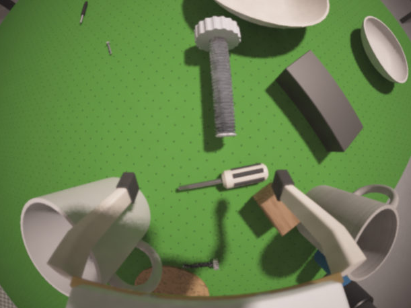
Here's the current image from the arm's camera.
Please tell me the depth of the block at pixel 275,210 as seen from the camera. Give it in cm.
15.6 cm

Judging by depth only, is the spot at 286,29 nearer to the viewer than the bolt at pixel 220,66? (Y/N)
N

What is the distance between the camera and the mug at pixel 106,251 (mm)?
98 mm

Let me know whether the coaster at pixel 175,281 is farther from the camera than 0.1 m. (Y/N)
Y

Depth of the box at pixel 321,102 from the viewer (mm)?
157 mm

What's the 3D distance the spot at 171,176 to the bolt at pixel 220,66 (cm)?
12.2 cm

